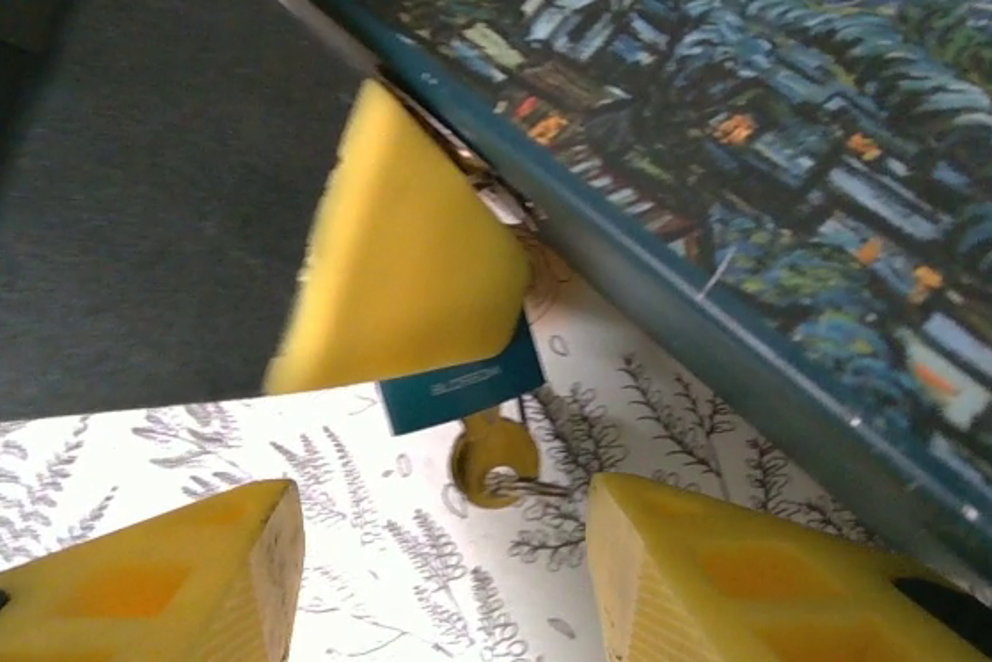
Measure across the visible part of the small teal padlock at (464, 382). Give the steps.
True size ~ 2.4 cm
Opposite edges: (387, 419), (535, 349)
Apparent size = sqrt((535 - 387)**2 + (419 - 349)**2) = 164 px
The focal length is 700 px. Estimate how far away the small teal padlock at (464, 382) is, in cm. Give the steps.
Distance = focal length * true size / apparent size = 700 * 2.4 / 164 = 10.2 cm
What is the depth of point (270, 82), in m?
0.07
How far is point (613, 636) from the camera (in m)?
0.08
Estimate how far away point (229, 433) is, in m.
0.16
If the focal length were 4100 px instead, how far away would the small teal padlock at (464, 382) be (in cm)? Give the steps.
Distance = focal length * true size / apparent size = 4100 * 2.4 / 164 = 60.0 cm
